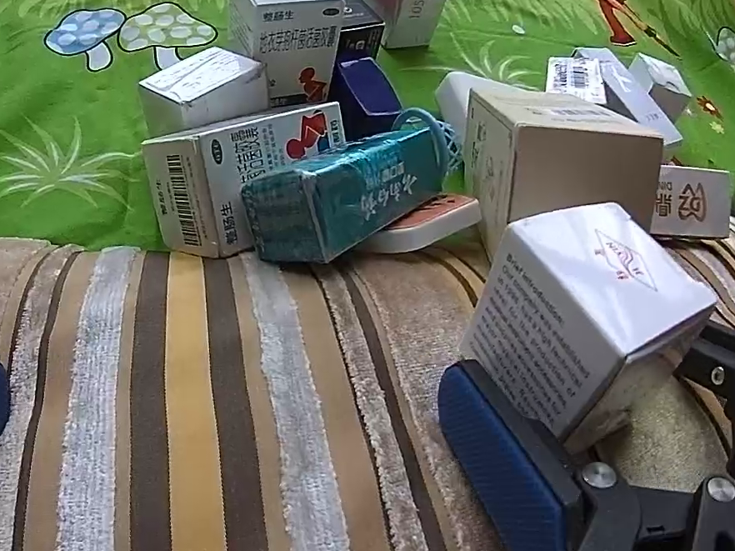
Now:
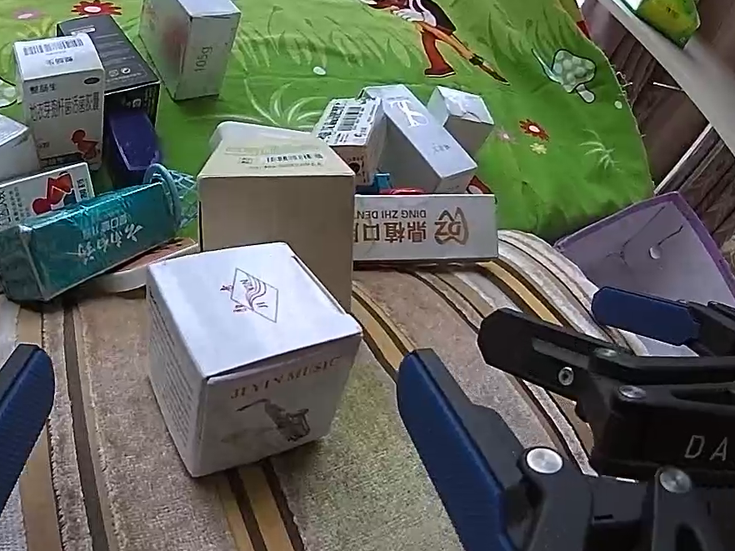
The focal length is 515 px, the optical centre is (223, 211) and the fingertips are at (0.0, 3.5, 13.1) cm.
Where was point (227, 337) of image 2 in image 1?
[625, 307]
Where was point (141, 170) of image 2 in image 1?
[388, 116]
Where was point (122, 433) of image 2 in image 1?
[444, 428]
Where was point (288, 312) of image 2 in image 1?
[662, 280]
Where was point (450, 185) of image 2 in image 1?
[668, 157]
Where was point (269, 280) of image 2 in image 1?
[629, 244]
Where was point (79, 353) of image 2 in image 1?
[379, 328]
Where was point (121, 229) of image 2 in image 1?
[399, 180]
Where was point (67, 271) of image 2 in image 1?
[348, 227]
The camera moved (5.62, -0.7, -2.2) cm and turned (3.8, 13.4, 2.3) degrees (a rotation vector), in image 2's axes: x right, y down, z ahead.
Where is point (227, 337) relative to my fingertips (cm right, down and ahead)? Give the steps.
Match in image 1: (625, 307)
Lens distortion: too large to triangulate
Depth by eye ≈ 11.0 cm
Right of the camera = (x − centre x) × depth ÷ focal length = (227 − 223) × 11.0 ÷ 515 = 0.1 cm
Down from the camera = (y − centre y) × depth ÷ focal length = (337 − 211) × 11.0 ÷ 515 = 2.7 cm
From the fingertips = (right, down, depth) − fingertips = (0.1, 2.7, 11.0) − (0.0, 3.5, 13.1) = (0.1, -0.8, -2.1) cm
Would the fingertips close on that exact spot? maybe
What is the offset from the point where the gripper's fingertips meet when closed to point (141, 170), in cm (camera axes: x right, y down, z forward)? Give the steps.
Match in image 1: (388, 116)
Lens distortion: small
With the camera's turn undone = (388, 116) rotated by (-3.8, -13.4, -2.3) degrees = (258, 151)
Disparity in x = 258 − 141 = 117 px
Pixels from centre = 258 − 223 = 35 px
Depth = (focal length × move right − pixels from centre × move ahead) ÷ disparity = (515 × 5.62 − 35 × (-2.2)) ÷ 117 = (2894.3 − (-77)) ÷ 117 = 2971.3 ÷ 117 = 25.4 cm
Right of the camera = (x − centre x) × depth ÷ focal length = (141 − 223) × 25.4 ÷ 515 = -4.0 cm
Down from the camera = (y − centre y) × depth ÷ focal length = (170 − 211) × 25.4 ÷ 515 = -2.0 cm
From the fingertips = (right, down, depth) − fingertips = (-4.0, -2.0, 25.4) − (0.0, 3.5, 13.1) = (-4.0, -5.5, 12.3) cm
Would the fingertips close on that exact spot? no
